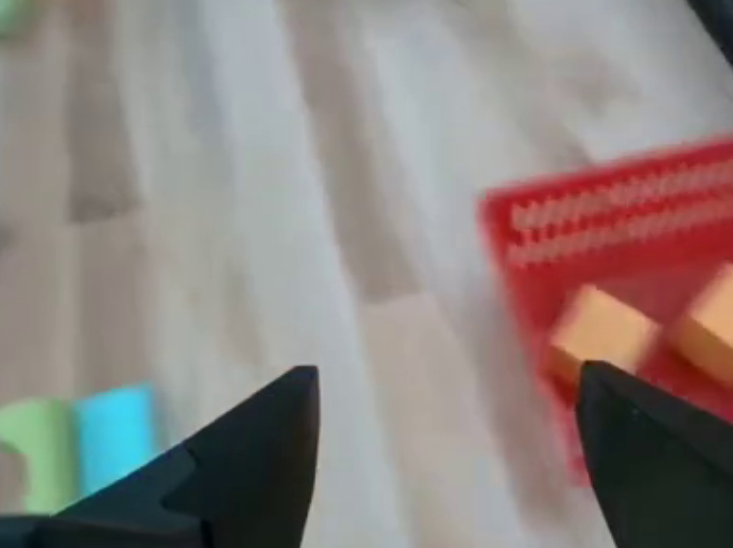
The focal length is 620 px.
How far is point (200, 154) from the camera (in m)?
0.33
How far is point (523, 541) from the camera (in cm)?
23.7
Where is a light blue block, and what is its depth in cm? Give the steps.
Location: (114, 423)
Endpoints: (79, 442), (154, 436)
Apparent size = √((154 − 79)² + (442 − 436)²) = 75 px
Physical size ≈ 3.0 cm
Depth = focal length × physical size ÷ apparent size = 620 × 3.0 ÷ 75 = 24.8 cm
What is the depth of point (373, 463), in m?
0.25
